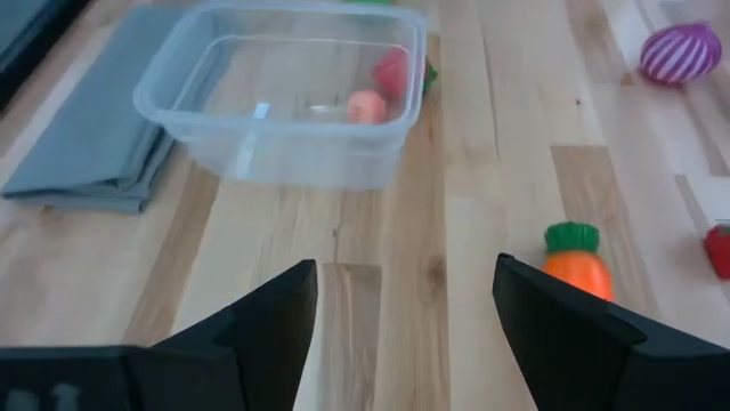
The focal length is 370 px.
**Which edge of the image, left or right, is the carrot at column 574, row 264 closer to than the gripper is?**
Right

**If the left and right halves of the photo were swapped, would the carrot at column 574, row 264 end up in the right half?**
No

